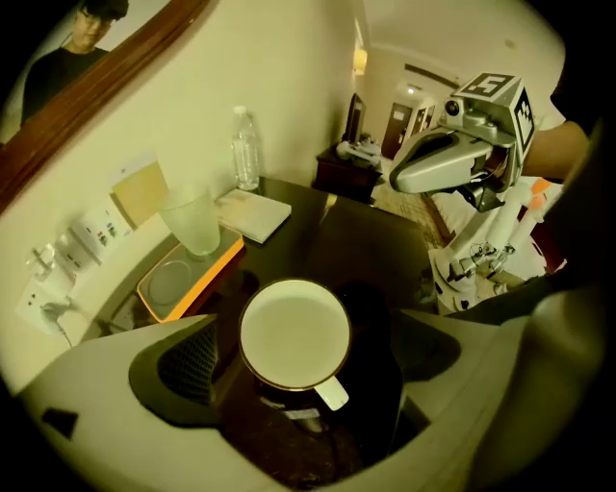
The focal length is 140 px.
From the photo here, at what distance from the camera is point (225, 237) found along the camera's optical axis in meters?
0.237

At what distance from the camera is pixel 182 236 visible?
0.167 meters

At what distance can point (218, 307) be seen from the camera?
0.174 meters

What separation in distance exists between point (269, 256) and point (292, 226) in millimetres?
88

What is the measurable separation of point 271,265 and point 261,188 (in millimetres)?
274

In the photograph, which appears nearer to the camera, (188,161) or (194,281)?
(194,281)

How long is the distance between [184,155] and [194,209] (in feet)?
0.689

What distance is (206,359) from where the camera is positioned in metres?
0.065

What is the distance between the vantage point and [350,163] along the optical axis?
3.173 ft

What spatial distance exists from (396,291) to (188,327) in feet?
0.868

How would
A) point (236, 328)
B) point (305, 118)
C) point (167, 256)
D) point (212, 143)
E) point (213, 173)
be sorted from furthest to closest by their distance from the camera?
point (305, 118)
point (213, 173)
point (212, 143)
point (167, 256)
point (236, 328)

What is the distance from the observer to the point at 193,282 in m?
0.175

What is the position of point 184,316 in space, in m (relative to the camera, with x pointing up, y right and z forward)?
(-0.103, -0.168, 0.158)

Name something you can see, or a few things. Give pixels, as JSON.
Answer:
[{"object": "white cup", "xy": [294, 336]}]

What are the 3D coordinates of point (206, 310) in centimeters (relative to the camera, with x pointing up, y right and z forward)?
(-9.3, -13.4, 16.9)

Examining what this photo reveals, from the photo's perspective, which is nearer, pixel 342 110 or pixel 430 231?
pixel 342 110

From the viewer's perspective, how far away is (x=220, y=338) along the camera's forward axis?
0.148 meters

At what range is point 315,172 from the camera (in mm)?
1136
